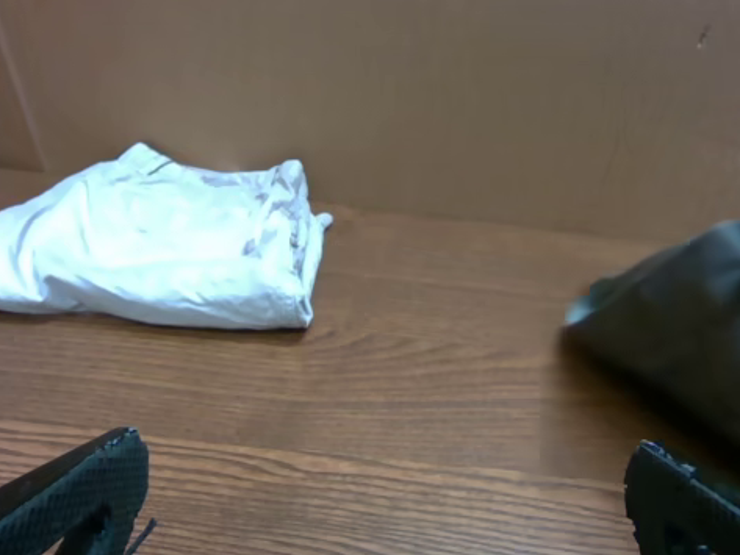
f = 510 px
distance camera to the spot at pixel 651,39 = 49.4 centimetres
distance camera to the brown cardboard wall near 435,89 = 53.8 centimetres
distance camera to the spot at pixel 424,299 = 45.8 centimetres
distance camera to the spot at pixel 257,325 = 39.4 centimetres
